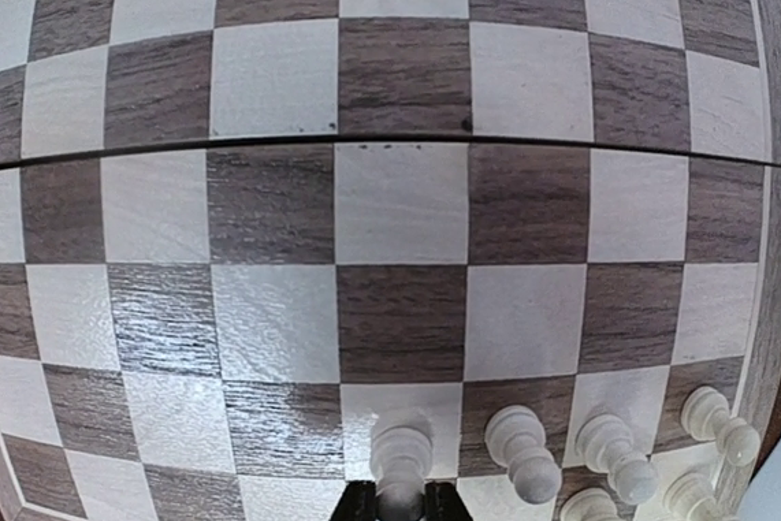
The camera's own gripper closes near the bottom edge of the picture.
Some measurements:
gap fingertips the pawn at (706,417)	4 inches.
